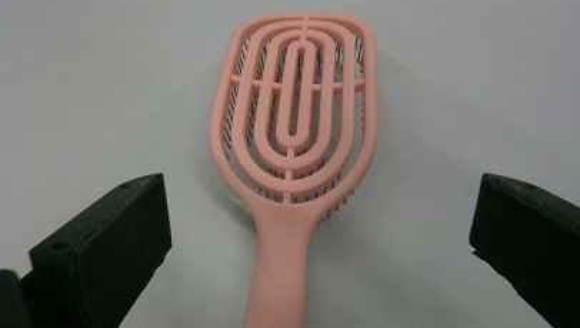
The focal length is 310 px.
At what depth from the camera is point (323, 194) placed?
139 millimetres

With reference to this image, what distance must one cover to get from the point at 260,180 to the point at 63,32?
0.571 ft

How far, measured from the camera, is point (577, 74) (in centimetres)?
18.9

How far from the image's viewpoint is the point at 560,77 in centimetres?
18.8

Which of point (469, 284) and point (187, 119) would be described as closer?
point (469, 284)

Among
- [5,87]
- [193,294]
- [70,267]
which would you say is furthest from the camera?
[5,87]

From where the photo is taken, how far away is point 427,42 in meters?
0.198

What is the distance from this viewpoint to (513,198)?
7.3 cm

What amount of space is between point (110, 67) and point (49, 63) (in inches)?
1.47

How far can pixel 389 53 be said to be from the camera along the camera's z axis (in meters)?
0.194

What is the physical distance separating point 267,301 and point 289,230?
27 millimetres

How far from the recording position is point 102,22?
0.200 meters

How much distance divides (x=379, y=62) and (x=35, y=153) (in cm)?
19.8

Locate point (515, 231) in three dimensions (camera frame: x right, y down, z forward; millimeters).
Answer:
(53, 16, 72)

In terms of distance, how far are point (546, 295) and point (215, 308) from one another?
4.49 inches

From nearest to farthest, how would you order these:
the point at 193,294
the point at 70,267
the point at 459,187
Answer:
the point at 70,267 < the point at 193,294 < the point at 459,187

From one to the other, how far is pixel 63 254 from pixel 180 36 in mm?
173

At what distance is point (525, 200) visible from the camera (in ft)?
0.233

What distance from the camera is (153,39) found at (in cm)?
19.5

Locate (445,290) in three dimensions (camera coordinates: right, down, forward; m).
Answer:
(0.069, 0.056, 0.137)

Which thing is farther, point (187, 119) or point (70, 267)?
point (187, 119)

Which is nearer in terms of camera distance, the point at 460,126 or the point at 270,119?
the point at 270,119

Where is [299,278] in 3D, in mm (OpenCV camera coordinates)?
(3, 43, 115)
